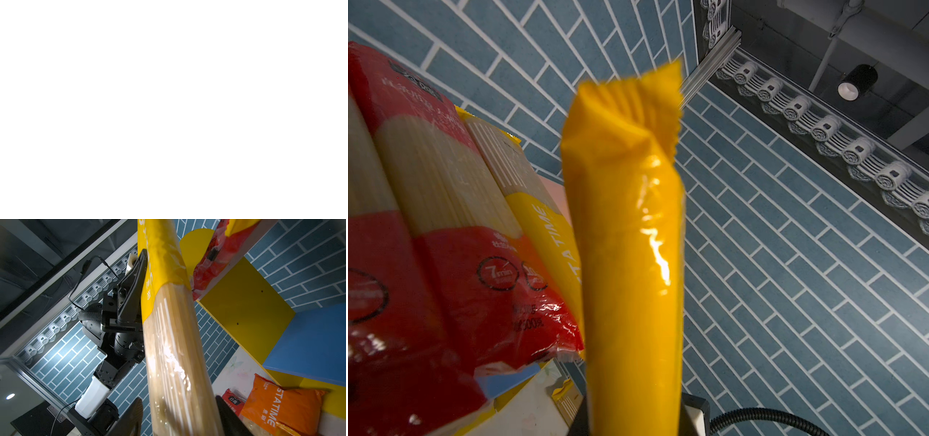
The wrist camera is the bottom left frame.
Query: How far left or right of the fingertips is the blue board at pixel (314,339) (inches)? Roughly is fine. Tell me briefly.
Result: Probably 13 inches to the right.
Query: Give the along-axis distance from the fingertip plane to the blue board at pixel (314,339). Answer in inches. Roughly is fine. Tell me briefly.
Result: About 7 inches.
